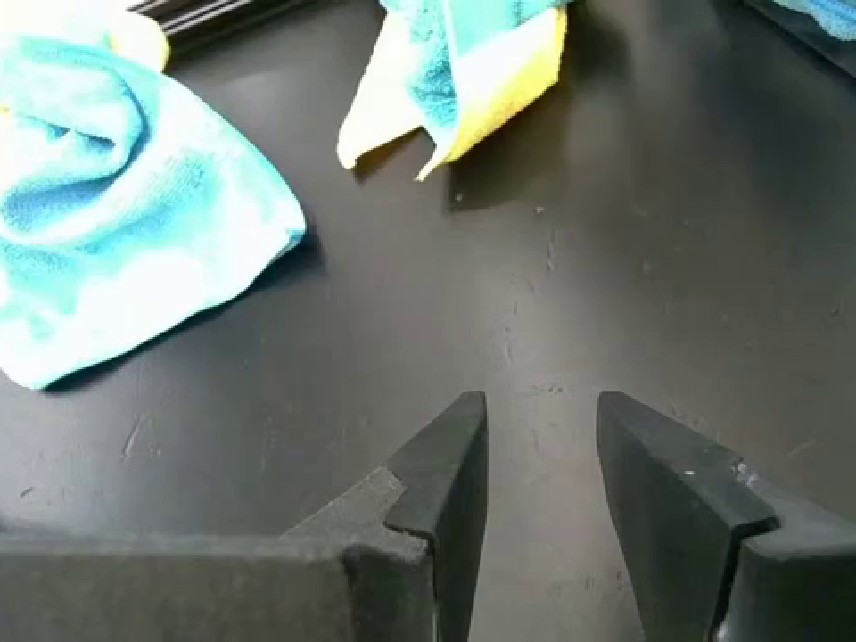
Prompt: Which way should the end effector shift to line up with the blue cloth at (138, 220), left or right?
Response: left

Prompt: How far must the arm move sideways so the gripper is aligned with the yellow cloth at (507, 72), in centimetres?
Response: left 0.4 centimeters

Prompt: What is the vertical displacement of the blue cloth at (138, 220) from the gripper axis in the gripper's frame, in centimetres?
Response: up 0.6 centimeters

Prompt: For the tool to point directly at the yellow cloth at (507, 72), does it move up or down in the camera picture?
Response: up

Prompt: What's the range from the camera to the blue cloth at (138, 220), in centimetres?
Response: around 29.6 centimeters

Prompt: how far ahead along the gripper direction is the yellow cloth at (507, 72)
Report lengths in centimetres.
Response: around 21.4 centimeters

